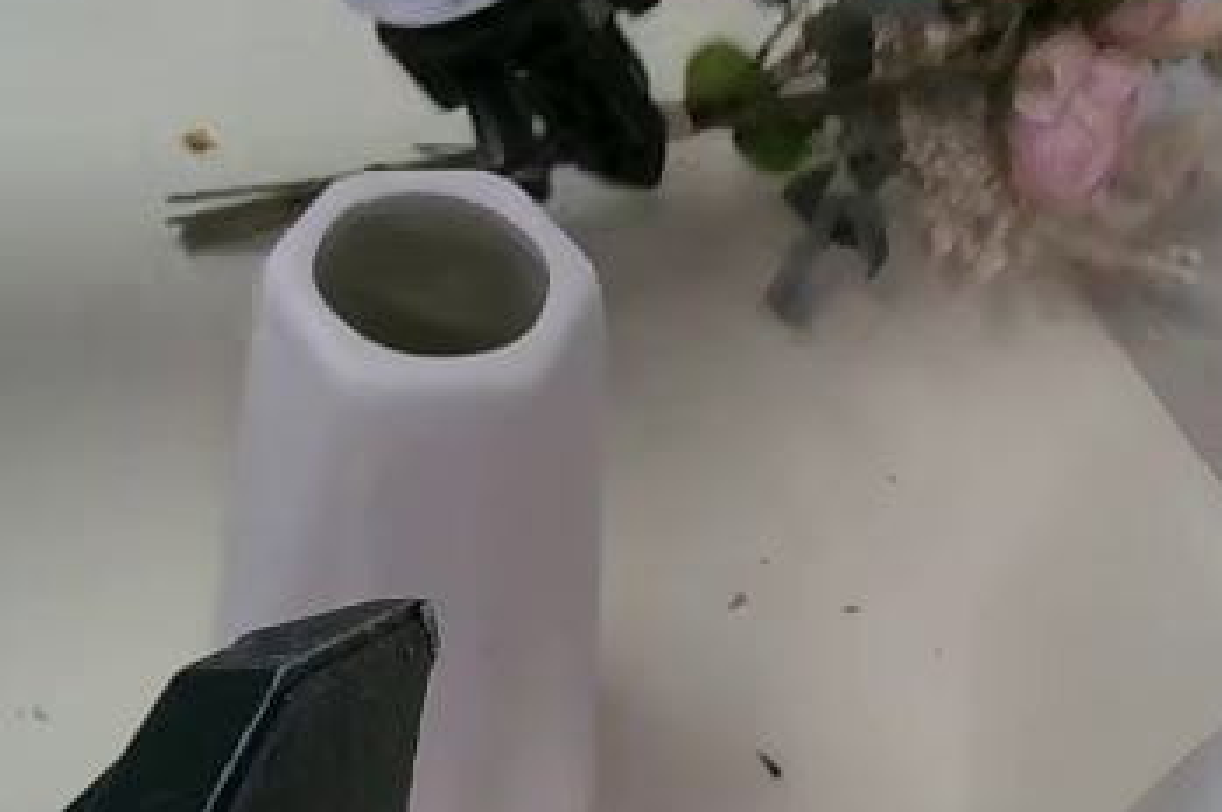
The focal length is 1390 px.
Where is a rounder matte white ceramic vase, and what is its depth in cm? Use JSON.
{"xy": [418, 446], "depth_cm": 18.7}
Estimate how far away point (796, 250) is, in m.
0.45
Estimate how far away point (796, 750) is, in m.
0.34
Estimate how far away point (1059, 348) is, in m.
0.46
